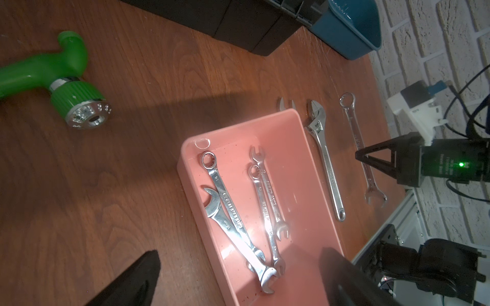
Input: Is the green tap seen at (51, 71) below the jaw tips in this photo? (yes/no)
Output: no
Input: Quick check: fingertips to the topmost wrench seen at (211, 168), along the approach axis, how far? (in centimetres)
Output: 13.9 cm
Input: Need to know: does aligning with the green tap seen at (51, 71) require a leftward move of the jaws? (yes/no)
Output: yes
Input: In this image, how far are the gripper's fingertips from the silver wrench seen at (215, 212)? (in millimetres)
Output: 140 mm
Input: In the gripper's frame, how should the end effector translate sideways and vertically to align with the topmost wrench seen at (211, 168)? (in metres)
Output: left: 0.041 m / down: 0.033 m
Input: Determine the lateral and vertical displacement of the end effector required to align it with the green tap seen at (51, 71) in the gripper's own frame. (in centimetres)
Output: left: 16.8 cm / up: 8.1 cm
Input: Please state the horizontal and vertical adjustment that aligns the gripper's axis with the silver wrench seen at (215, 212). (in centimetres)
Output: left: 3.6 cm / down: 7.9 cm
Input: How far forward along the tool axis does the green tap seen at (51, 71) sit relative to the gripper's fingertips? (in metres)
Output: 0.104 m
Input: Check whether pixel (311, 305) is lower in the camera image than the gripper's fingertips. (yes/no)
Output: yes
